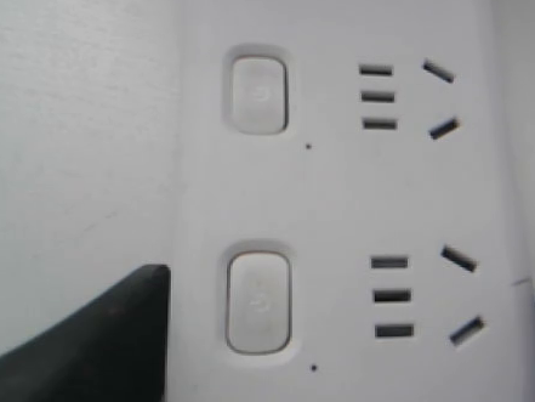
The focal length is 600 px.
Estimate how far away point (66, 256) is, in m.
0.128
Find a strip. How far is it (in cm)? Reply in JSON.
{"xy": [356, 188], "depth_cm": 11.7}
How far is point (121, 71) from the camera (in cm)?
14.3
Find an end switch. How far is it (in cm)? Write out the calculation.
Location: (259, 300)
Opposite edges: (257, 354), (259, 251)
Apparent size = √((259 - 257)² + (354 - 251)²) = 103 px
Real size ≈ 1.8 cm
Distance = focal length · real size / apparent size = 600 · 1.8 / 103 = 10.5 cm
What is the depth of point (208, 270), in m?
0.108
